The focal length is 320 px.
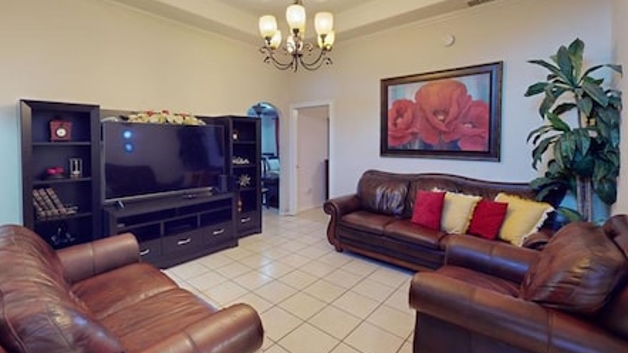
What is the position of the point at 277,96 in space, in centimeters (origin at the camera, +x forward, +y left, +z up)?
(532, 65, 138)

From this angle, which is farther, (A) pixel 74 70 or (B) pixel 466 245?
(A) pixel 74 70

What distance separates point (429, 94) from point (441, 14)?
97 cm

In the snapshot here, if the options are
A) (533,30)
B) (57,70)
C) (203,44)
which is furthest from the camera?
(203,44)

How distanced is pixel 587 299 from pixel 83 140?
12.7 feet

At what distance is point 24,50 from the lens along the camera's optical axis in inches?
106

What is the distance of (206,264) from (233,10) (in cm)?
321

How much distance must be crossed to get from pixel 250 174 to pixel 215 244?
1.17m

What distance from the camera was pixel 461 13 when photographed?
385 centimetres

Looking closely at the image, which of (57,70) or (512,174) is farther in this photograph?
(512,174)

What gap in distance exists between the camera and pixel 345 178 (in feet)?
16.7

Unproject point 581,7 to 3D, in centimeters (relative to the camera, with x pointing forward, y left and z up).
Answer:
(325, -257, 165)

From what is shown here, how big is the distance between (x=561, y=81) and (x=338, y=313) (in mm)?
2699

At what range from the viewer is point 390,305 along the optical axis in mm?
2832

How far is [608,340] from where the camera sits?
1431 mm

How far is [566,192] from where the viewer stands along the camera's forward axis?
3.35m

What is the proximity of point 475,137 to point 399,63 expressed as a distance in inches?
53.7

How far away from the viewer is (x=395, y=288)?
3133mm

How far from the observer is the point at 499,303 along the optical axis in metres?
1.62

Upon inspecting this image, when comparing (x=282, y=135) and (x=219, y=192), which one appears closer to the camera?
(x=219, y=192)

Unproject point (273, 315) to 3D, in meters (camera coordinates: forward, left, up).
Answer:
(2.62, 0.34, -1.07)

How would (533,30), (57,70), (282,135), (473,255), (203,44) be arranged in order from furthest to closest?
1. (282,135)
2. (203,44)
3. (533,30)
4. (57,70)
5. (473,255)

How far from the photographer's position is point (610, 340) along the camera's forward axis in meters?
1.43
